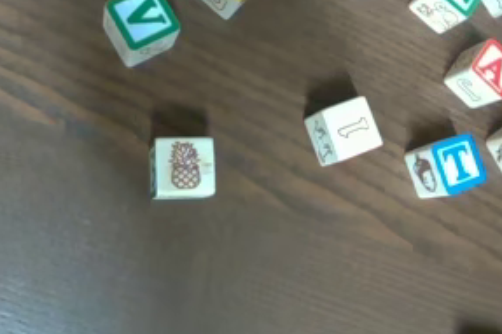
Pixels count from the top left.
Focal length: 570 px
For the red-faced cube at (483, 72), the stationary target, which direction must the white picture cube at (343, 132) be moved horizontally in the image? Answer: Right
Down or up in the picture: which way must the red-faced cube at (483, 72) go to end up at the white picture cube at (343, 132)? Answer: Down
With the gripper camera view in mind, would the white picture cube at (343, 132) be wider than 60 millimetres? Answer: No
